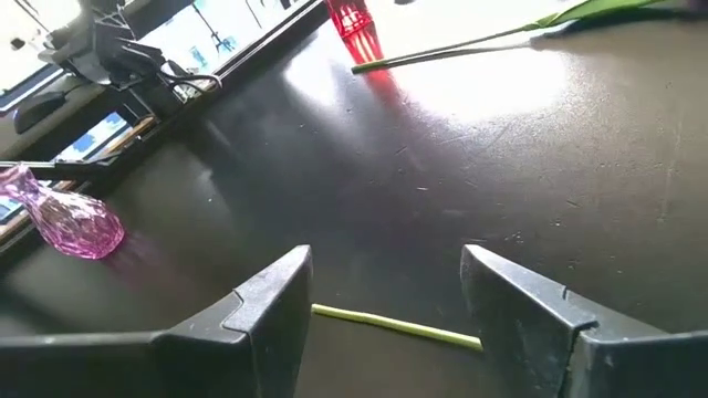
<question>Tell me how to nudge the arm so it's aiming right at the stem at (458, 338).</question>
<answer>3.6 cm to the right; 6.6 cm down</answer>
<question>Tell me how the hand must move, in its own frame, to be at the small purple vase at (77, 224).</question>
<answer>29.0 cm to the left; 9.0 cm down; 22.5 cm forward</answer>
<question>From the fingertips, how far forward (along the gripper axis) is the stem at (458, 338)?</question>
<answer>Approx. 4.2 cm</answer>
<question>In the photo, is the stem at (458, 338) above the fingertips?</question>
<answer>No</answer>
